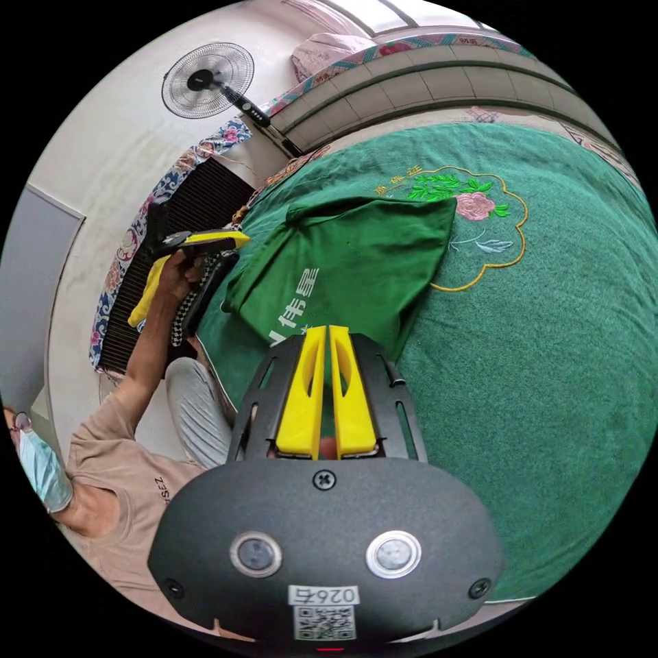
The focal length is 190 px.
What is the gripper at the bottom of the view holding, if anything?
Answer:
It doesn't appear to be holding anything between its jaws.
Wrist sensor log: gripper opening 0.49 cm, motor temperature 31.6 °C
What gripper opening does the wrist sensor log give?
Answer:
The log gives a gripper opening of 0.49 cm.
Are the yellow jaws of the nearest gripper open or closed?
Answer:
The yellow jaws are closed or very nearly closed.
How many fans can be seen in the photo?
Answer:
One fan
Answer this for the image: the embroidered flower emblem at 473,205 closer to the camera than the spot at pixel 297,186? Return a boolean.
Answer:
true
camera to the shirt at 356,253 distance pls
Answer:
0.310 meters
